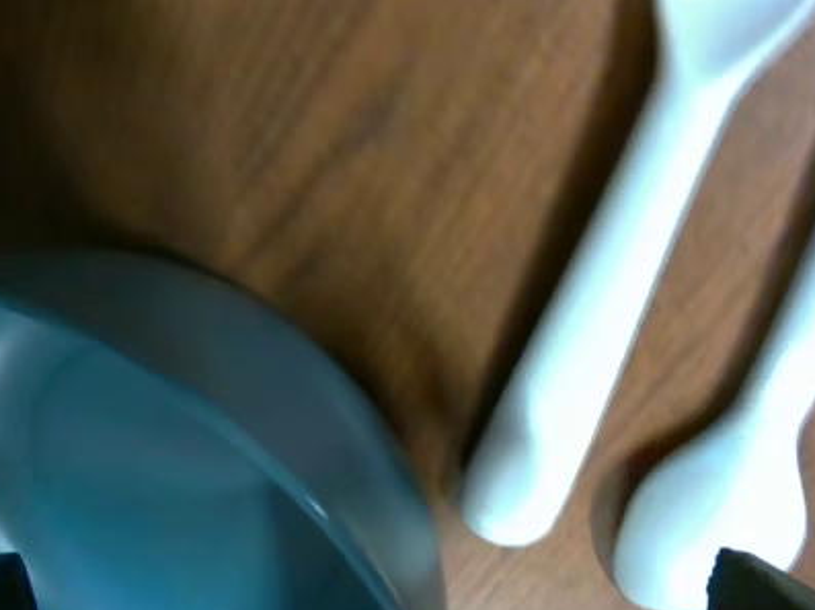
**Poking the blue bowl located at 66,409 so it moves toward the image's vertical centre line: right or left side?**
Left

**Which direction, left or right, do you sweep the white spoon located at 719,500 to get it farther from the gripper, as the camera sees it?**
Right

